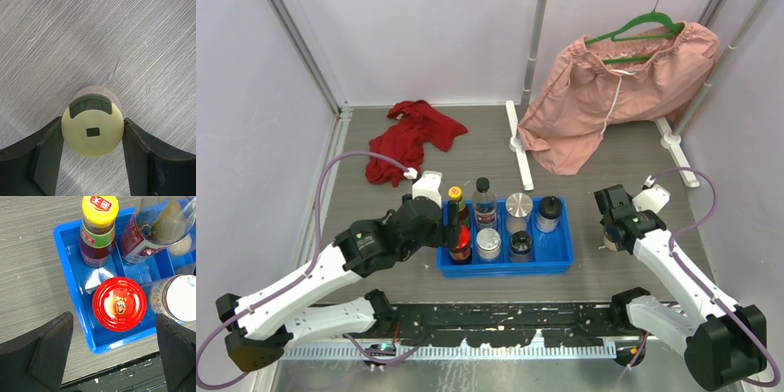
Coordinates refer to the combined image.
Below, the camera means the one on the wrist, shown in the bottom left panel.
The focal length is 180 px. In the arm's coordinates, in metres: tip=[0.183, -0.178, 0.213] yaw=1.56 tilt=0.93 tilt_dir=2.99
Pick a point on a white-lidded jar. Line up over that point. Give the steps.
White-lidded jar: at (182, 298)
Where the gripper would land: (105, 312)
Error right in the picture ≈ 0.090 m
Error up in the picture ≈ 0.017 m
Picture right, in the arm's axes = (cos(yaw), sin(yaw)) = (cos(1.56), sin(1.56)) = (0.011, 1.000)
Picture up, in the arm's axes = (-sin(yaw), cos(yaw)) = (-1.000, 0.011)
Move = error right × picture right + error up × picture up = 0.090 × (0.011, 1.000) + 0.017 × (-1.000, 0.011) = (-0.016, 0.090) m
Target = tip + move = (0.183, -0.178) + (-0.016, 0.090) = (0.167, -0.088) m
Length of the move = √((-0.016)² + 0.090²) = 0.091 m
Lined up before moving (within 0.02 m)? 0.091 ≥ 0.02, so no
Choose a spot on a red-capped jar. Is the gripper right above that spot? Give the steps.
Red-capped jar: at (119, 303)
Where the gripper would land: (105, 312)
Error right in the picture ≈ 0.016 m
Error up in the picture ≈ 0.011 m
Picture right, in the arm's axes = (cos(yaw), sin(yaw)) = (cos(1.56), sin(1.56)) = (0.011, 1.000)
Picture up, in the arm's axes = (-sin(yaw), cos(yaw)) = (-1.000, 0.011)
Move = error right × picture right + error up × picture up = 0.016 × (0.011, 1.000) + 0.011 × (-1.000, 0.011) = (-0.011, 0.016) m
Target = tip + move = (0.183, -0.178) + (-0.011, 0.016) = (0.172, -0.162) m
Length of the move = √((-0.011)² + 0.016²) = 0.019 m
Lined up (within 0.02 m)? 0.019 < 0.02, so yes
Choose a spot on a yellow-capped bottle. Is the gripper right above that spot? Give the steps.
Yellow-capped bottle: at (99, 230)
Where the gripper would land: (105, 312)
Error right in the picture ≈ -0.011 m
Error up in the picture ≈ 0.084 m
Picture right, in the arm's axes = (cos(yaw), sin(yaw)) = (cos(1.56), sin(1.56)) = (0.011, 1.000)
Picture up, in the arm's axes = (-sin(yaw), cos(yaw)) = (-1.000, 0.011)
Move = error right × picture right + error up × picture up = -0.011 × (0.011, 1.000) + 0.084 × (-1.000, 0.011) = (-0.084, -0.010) m
Target = tip + move = (0.183, -0.178) + (-0.084, -0.010) = (0.099, -0.188) m
Length of the move = √((-0.084)² + (-0.010)²) = 0.085 m
Lined up (within 0.02 m)? 0.085 ≥ 0.02, so no
